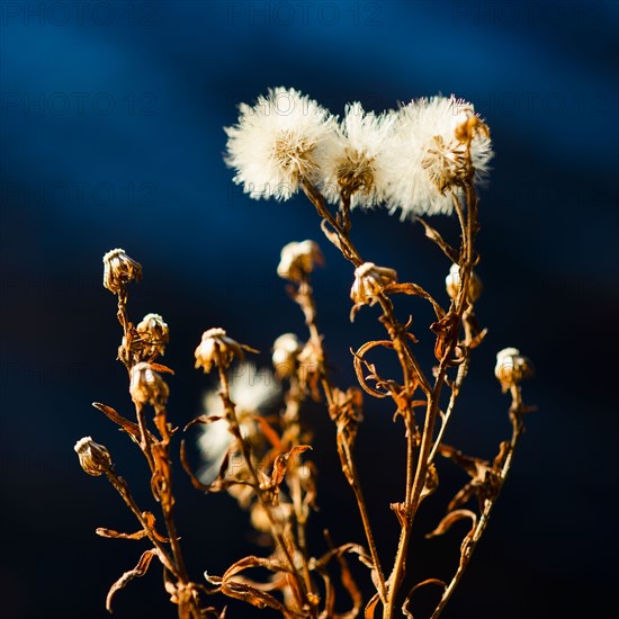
<question>distance camera the dried leaf at 136,534
(Unit: cm)</question>
<answer>Around 19.4 cm.</answer>
<question>how far away is the dried flower at 434,154 from the camera in this shot
(Unit: cm)</question>
<answer>Looks like 20.4 cm.</answer>
<question>How much is the distance from the dried flower at 434,154 to the dried seed pod at 212,349 in cm?</question>
<answer>Just about 5.7 cm.</answer>
